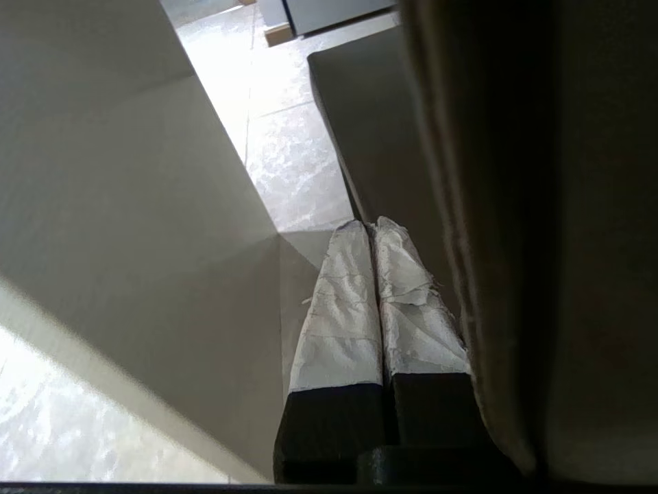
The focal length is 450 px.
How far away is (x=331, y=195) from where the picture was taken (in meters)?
1.085

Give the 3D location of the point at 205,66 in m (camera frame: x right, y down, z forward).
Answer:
(-0.463, -0.672, 1.669)

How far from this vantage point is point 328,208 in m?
1.063

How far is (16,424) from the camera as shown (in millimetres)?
938

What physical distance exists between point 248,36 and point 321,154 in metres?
0.831

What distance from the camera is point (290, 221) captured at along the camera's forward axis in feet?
3.525

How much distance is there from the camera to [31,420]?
934 mm

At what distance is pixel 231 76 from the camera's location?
5.160 ft

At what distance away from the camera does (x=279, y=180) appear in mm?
1172

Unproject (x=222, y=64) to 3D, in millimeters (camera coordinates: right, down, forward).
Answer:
(-394, -671, 1648)

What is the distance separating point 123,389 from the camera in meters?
0.395

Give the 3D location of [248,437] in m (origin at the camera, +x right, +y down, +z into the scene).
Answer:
(-0.113, 0.265, 0.617)

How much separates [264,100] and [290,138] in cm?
24.5

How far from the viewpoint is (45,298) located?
34.8 centimetres
